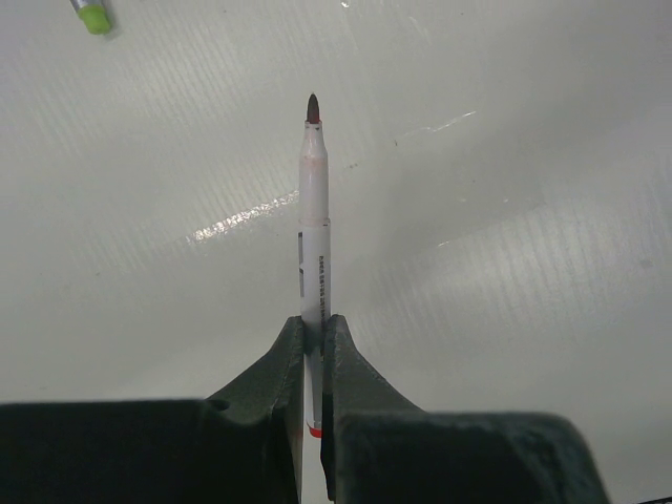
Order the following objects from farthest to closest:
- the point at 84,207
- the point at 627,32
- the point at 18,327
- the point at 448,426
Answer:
1. the point at 18,327
2. the point at 84,207
3. the point at 627,32
4. the point at 448,426

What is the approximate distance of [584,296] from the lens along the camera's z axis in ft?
0.599

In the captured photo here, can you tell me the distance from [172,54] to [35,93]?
0.071 metres

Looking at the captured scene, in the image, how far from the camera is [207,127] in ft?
0.598

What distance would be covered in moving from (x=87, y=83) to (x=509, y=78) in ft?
0.604

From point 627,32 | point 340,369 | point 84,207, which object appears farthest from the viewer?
point 84,207

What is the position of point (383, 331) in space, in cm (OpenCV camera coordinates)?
(2.0, 3.7, 19.8)

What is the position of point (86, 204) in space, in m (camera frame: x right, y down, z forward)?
(-0.125, -0.025, 0.198)

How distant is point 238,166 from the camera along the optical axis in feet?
0.607

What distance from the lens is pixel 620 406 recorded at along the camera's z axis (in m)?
0.194

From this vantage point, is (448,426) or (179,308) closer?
(448,426)

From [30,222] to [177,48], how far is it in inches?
4.60

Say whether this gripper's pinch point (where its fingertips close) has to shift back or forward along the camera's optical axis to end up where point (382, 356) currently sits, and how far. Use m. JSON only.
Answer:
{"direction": "forward", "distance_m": 0.053}

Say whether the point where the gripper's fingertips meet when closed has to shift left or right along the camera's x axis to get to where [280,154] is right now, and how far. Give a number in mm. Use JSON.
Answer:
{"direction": "left", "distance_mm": 19}

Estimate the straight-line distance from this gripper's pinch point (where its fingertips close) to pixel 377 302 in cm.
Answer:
5.3

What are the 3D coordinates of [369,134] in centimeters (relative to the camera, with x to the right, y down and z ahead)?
(1.2, -5.2, 17.5)

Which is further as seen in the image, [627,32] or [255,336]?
[255,336]

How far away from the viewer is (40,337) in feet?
0.729

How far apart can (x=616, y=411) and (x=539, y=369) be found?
44 mm

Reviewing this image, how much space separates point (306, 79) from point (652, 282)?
175 mm

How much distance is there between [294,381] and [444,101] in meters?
0.133

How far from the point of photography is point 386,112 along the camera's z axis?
0.172 m

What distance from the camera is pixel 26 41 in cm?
18.1

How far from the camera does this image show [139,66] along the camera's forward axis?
178 mm

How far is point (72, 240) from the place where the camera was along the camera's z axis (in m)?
0.204

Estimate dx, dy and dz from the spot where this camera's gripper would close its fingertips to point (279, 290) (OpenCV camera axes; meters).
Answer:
(-0.022, -0.008, 0.050)

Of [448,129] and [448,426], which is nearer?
[448,426]
